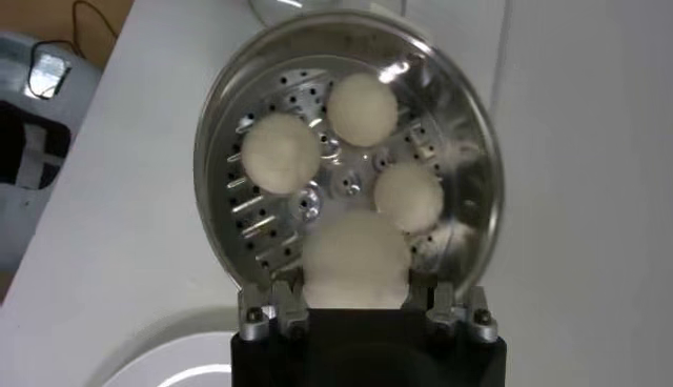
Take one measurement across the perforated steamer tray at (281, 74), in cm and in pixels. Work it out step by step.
Physical span ≈ 28.2 cm
Edges: (196, 144), (499, 159)
Apparent span = √((499 - 196)² + (159 - 144)²) = 303 px
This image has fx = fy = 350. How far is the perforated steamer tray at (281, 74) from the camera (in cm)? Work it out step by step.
Distance from the camera = focal length × physical span / apparent span = 350 × 28.2 / 303 = 32.6 cm
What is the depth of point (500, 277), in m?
0.581
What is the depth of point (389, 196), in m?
0.354
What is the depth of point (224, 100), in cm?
29.5
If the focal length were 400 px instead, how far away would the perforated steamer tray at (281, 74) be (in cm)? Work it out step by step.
Distance from the camera = focal length × physical span / apparent span = 400 × 28.2 / 303 = 37.2 cm
